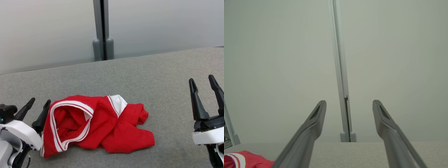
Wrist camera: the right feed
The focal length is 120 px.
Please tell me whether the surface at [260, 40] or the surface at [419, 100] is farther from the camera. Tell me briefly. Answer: I think the surface at [260, 40].
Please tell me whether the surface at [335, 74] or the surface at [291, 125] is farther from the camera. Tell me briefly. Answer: I think the surface at [291, 125].
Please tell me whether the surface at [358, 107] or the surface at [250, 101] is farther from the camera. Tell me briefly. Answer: I think the surface at [250, 101].
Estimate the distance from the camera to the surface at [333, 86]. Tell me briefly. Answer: Maybe 75.1 centimetres.
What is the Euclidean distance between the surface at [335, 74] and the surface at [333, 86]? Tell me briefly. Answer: Estimated: 8.1 centimetres.
